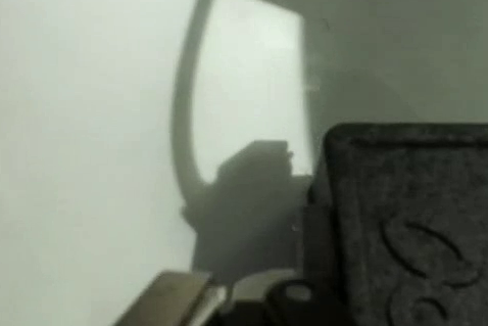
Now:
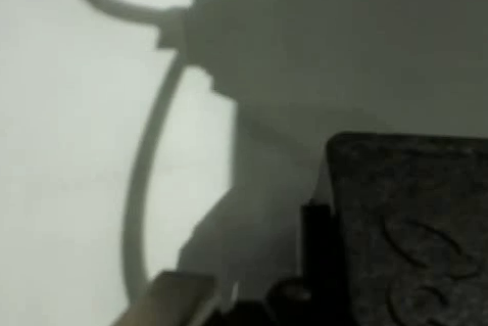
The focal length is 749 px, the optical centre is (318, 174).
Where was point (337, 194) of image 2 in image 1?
on the gripper
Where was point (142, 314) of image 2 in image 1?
on the gripper
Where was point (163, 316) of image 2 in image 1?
on the gripper
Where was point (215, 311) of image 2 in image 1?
on the gripper
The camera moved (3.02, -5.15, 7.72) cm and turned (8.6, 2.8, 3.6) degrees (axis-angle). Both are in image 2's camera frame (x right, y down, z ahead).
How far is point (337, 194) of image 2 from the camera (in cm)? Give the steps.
Same point in image 1: it moves with the camera, so can't triangulate
Depth ≈ 15.9 cm
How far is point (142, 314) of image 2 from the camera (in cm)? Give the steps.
Same point in image 1: it moves with the camera, so can't triangulate
Depth ≈ 11.4 cm
